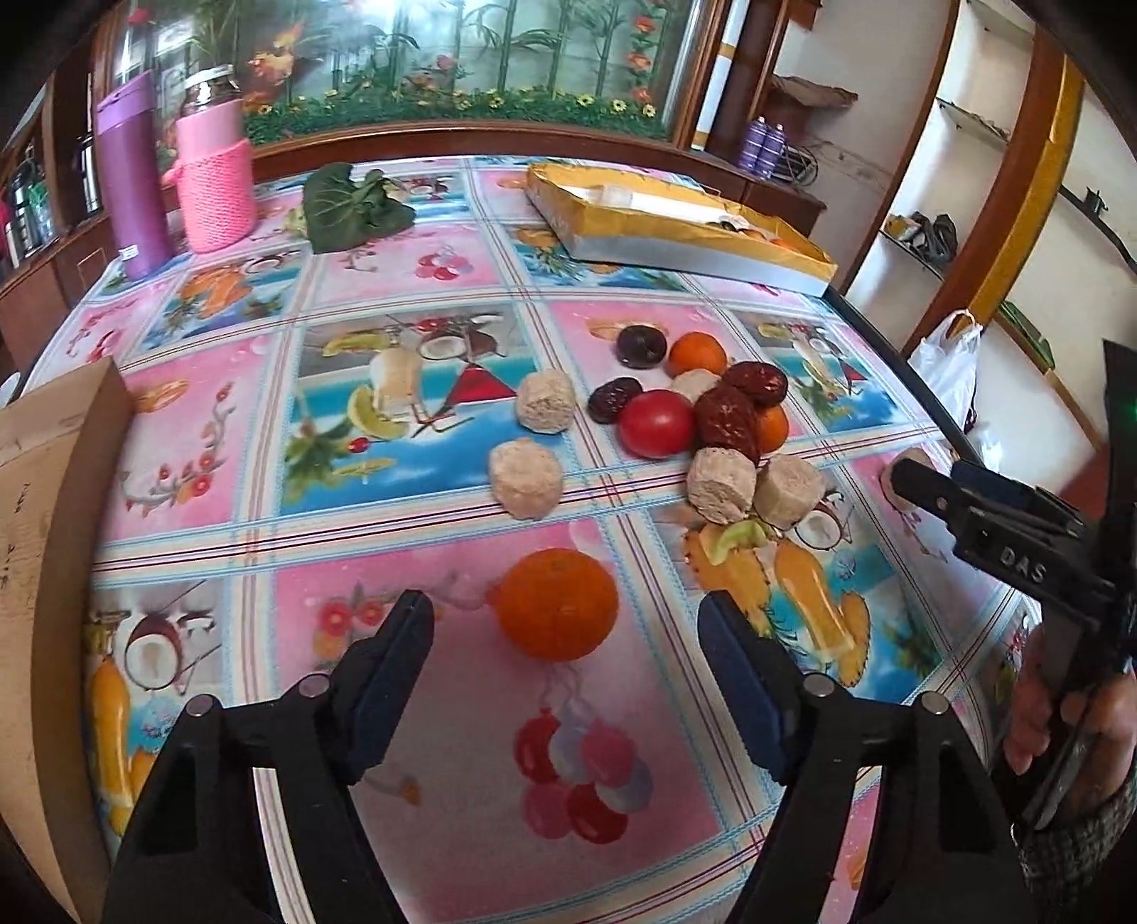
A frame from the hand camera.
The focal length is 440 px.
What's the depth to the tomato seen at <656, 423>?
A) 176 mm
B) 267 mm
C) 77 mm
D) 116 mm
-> A
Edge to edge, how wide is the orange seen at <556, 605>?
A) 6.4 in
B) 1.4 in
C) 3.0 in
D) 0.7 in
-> B
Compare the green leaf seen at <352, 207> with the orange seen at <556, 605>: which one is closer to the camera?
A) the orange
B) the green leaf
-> A
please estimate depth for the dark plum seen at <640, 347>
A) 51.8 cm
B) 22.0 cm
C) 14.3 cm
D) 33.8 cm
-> B
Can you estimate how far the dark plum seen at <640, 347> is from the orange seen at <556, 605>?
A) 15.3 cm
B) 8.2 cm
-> A
